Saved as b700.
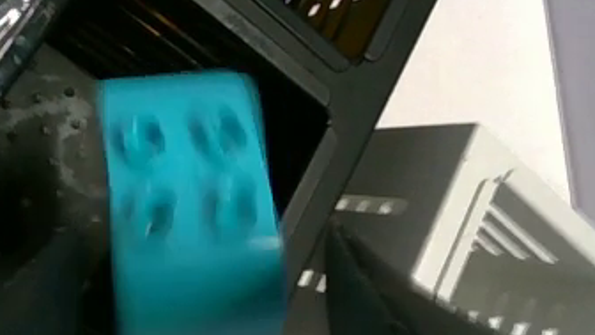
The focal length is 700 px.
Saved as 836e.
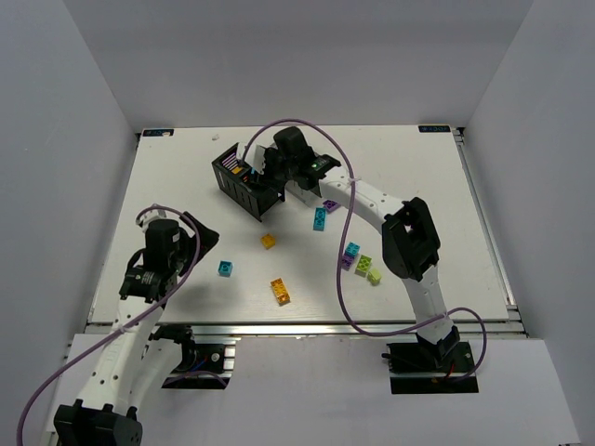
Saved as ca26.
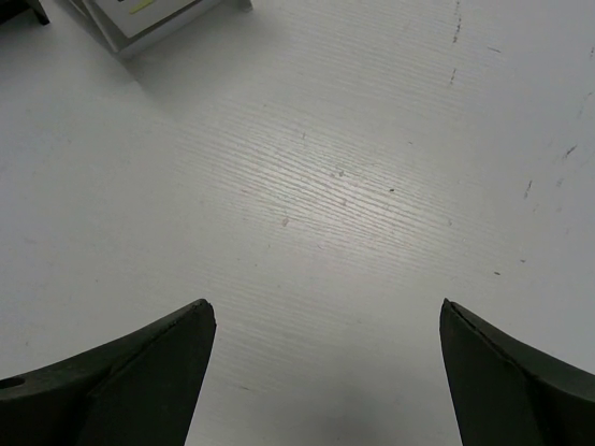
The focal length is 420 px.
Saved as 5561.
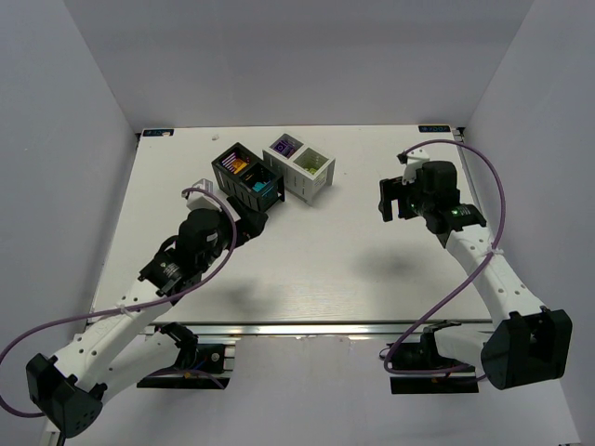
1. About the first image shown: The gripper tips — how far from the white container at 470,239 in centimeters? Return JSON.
{"answer_cm": 10.4}
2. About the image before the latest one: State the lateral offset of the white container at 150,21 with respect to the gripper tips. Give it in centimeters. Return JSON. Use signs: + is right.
{"right_cm": -13.4}
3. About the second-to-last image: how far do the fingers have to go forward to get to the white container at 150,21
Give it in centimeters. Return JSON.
{"answer_cm": 24.2}
